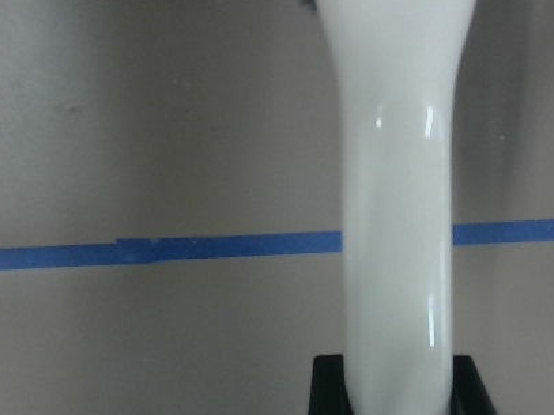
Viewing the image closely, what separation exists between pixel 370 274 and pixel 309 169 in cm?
11.1

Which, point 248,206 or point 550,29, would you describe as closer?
point 550,29

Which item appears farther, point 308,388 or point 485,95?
point 308,388

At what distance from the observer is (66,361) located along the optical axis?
0.934 ft

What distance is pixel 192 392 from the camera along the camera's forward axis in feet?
0.95

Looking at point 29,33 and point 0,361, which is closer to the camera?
point 29,33

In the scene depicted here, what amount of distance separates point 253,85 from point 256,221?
2.12 inches

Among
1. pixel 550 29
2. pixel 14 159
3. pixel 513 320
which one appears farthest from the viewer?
pixel 513 320

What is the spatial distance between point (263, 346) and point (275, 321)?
1.4cm

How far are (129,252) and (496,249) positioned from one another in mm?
149

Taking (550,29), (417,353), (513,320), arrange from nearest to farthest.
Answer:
(417,353) < (550,29) < (513,320)

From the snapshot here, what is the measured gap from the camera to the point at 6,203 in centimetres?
25.3

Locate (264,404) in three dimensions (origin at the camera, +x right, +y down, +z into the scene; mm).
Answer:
(-6, 91, 293)

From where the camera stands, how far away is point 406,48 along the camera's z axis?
0.14 m

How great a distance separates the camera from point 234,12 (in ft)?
0.72

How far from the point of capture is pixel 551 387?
0.28 meters

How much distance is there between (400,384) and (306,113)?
0.12 metres

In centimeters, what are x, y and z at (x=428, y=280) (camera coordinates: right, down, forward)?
(3.3, 1.6, 13.5)

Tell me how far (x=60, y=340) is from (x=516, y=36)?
22.0cm

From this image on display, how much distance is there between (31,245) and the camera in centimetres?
26.1

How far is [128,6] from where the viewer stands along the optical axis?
0.726ft

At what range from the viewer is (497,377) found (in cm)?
28.4

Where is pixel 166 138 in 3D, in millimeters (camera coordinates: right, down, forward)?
(-40, -25, 240)
